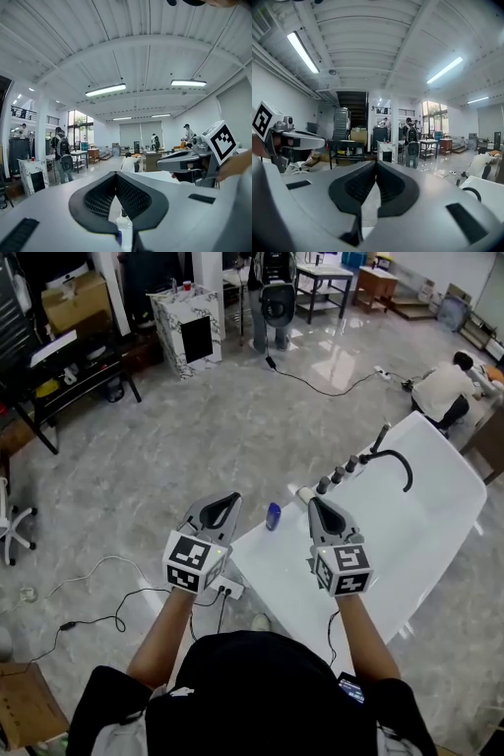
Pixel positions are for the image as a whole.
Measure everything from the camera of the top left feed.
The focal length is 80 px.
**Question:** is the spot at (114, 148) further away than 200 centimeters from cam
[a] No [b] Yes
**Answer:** b

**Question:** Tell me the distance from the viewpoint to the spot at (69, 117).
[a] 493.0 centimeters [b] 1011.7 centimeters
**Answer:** a

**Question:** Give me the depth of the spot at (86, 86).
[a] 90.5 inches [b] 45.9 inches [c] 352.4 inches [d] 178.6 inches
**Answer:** a

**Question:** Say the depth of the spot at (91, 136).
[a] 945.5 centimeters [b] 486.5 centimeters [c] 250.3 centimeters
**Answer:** b

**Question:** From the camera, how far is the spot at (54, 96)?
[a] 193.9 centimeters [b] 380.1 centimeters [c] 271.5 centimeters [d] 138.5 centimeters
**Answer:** a

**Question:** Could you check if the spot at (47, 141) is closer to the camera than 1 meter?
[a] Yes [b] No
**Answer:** b

